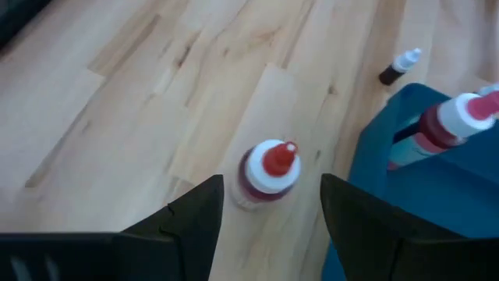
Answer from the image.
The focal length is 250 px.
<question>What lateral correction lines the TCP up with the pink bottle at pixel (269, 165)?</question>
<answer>Left 1 mm</answer>
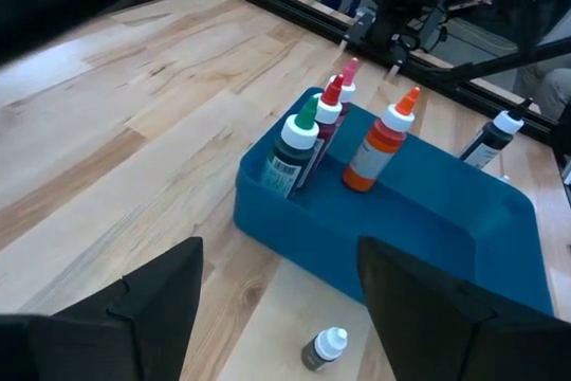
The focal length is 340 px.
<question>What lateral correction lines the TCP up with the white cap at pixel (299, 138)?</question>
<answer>Right 26 mm</answer>
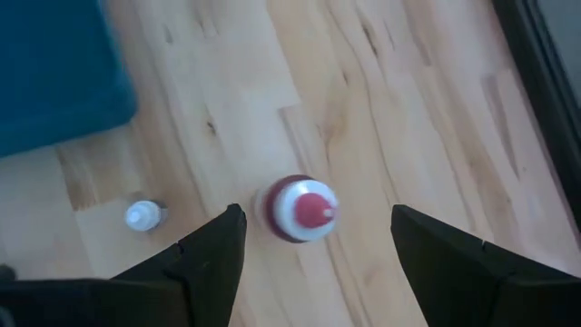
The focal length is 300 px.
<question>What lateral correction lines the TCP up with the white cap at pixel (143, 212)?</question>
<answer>Left 94 mm</answer>
